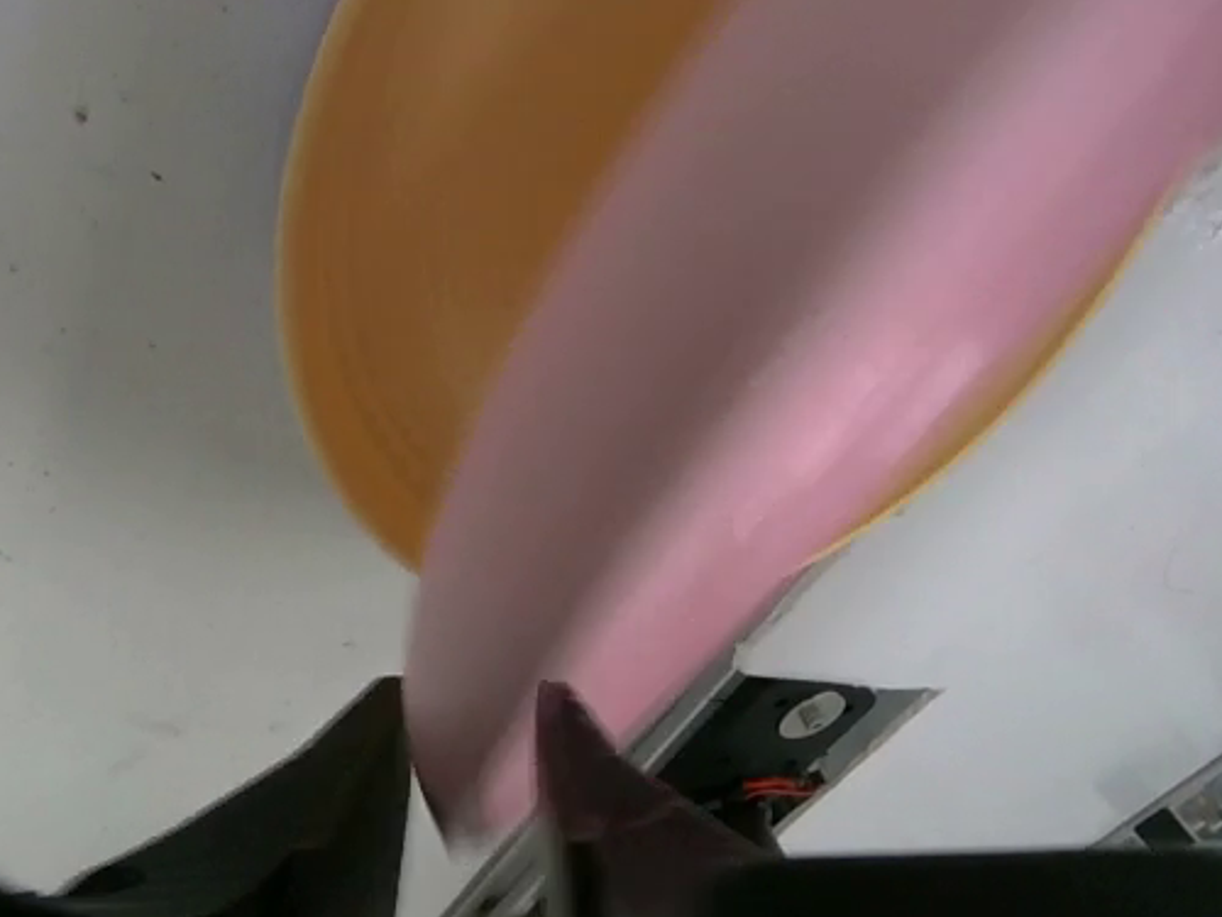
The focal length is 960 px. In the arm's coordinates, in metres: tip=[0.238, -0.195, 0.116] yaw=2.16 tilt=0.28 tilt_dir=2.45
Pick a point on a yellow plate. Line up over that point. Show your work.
Yellow plate: pixel (414, 267)
Spot straight below the gripper: (468, 699)
Offset right in the image ≈ 0.012 m, after correcting for the viewing angle (in raw pixels, the point is left of the landing spot)
Offset up in the image ≈ 0.025 m
Image right, in the arm's axes = (cos(yaw), sin(yaw)) = (cos(2.16), sin(2.16)) = (-0.556, 0.831)
Image up, in the arm's axes = (-sin(yaw), cos(yaw)) = (-0.831, -0.556)
Move = offset right * image right + offset up * image up = 0.012 * (-0.556, 0.831) + 0.025 * (-0.831, -0.556) = (-0.027, -0.004) m
Target = tip + move = (0.238, -0.195) + (-0.027, -0.004) = (0.211, -0.199) m
Length of the move = sqrt((-0.027)^2 + (-0.004)^2) = 0.027 m
Already lined up (within 0.02 m)? 0.027 >= 0.02, so no
